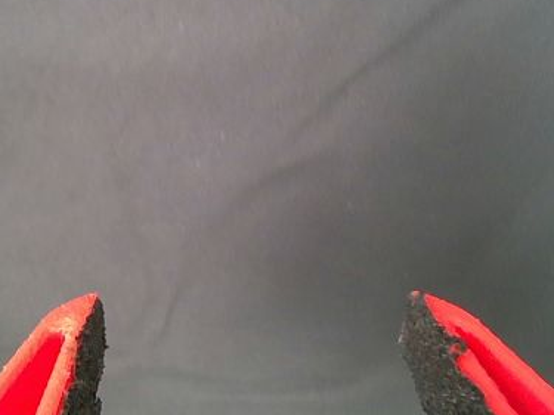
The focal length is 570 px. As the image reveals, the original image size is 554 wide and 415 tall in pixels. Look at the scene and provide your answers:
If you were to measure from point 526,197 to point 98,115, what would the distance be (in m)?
0.154

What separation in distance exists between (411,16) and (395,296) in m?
0.101

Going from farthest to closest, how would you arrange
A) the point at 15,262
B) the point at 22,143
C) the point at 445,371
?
the point at 15,262
the point at 22,143
the point at 445,371

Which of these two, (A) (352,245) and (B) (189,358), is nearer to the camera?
(A) (352,245)

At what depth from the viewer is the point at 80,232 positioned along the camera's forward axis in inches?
8.98

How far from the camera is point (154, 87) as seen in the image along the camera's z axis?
0.663 feet

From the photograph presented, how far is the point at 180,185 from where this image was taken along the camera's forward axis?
216 mm

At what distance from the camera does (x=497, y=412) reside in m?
0.075

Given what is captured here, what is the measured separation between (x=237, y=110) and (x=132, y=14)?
50 millimetres

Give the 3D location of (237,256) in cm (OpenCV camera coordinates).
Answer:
(-1.6, 1.9, 22.5)

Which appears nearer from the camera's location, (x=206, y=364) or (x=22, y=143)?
(x=22, y=143)

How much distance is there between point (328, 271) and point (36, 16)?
0.474 feet

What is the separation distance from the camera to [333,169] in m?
0.207

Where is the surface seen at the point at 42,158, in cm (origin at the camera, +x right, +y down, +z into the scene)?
(-9.4, -1.9, 21.7)

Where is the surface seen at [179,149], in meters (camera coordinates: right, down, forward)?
(-0.037, -0.022, 0.210)

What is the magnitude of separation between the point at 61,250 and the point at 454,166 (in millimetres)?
157

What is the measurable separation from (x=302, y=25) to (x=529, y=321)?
134mm

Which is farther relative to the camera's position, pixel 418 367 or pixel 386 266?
pixel 386 266

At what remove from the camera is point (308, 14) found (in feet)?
0.615

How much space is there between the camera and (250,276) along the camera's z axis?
228 mm

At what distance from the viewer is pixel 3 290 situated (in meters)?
0.243

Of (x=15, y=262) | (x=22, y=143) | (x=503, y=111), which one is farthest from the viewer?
(x=15, y=262)

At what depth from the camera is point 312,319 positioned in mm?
231
